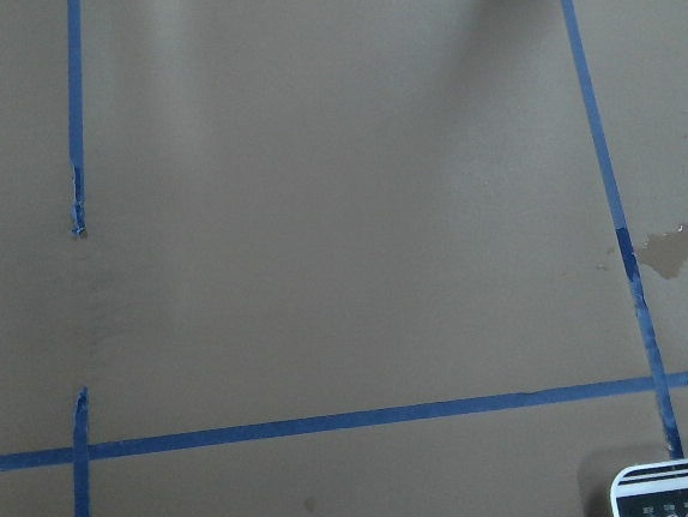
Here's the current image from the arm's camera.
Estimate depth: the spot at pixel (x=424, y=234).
41.4 centimetres.
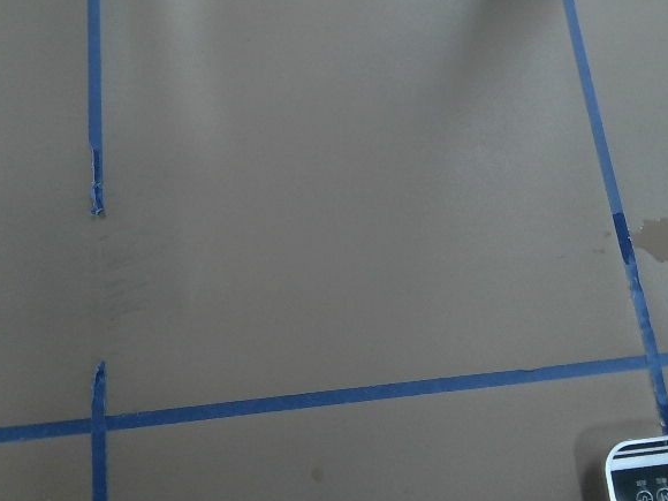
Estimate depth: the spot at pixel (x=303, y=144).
42.0 centimetres.
